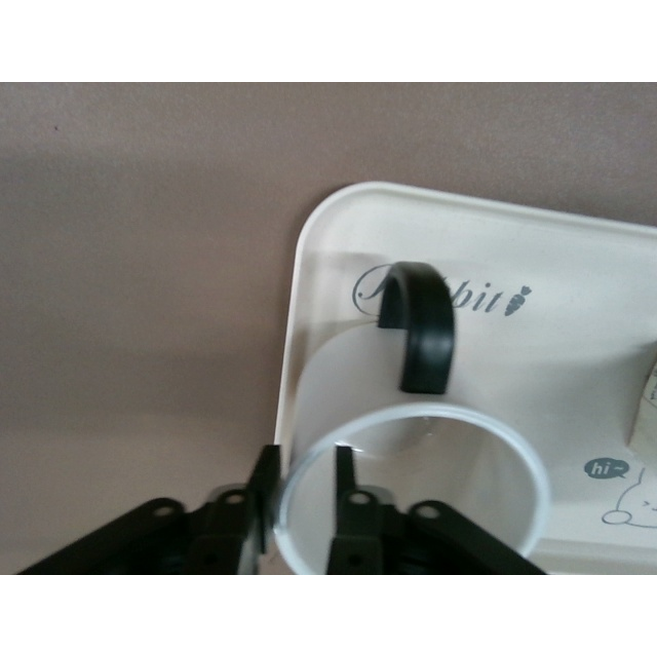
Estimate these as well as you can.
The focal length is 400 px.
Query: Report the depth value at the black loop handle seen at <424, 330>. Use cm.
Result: ~13.1 centimetres
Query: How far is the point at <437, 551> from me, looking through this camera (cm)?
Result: ~10.0 centimetres
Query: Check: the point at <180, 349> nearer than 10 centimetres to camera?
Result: nope
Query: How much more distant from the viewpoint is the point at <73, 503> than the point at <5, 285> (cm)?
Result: ~5.4 centimetres
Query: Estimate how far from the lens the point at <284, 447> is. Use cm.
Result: ~22.1 centimetres
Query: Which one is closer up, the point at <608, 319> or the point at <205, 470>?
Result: the point at <608, 319>
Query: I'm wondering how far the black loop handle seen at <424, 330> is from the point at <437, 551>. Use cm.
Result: ~6.5 centimetres
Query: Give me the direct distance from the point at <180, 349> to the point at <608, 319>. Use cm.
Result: ~22.1 centimetres
